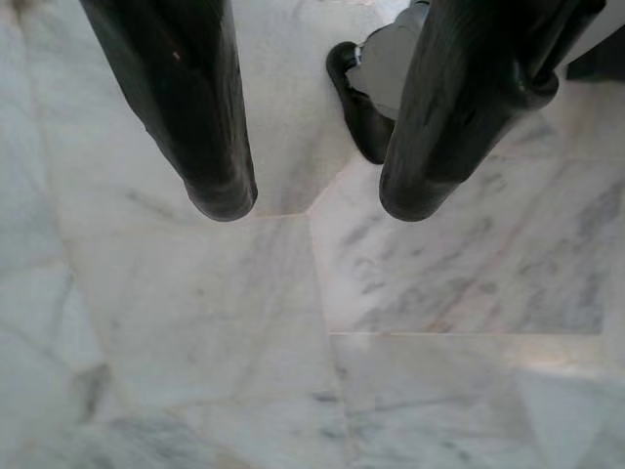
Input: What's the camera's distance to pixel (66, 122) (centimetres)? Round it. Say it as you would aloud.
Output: fifty-nine centimetres
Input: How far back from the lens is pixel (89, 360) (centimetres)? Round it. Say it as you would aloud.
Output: sixty-six centimetres
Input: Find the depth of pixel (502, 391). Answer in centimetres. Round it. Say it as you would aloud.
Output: seventy-one centimetres
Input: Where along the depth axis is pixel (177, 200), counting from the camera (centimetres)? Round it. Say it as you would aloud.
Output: sixty-two centimetres
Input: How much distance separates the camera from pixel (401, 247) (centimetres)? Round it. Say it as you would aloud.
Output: sixty-five centimetres
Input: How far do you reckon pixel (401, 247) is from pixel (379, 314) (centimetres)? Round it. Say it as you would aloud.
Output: twelve centimetres
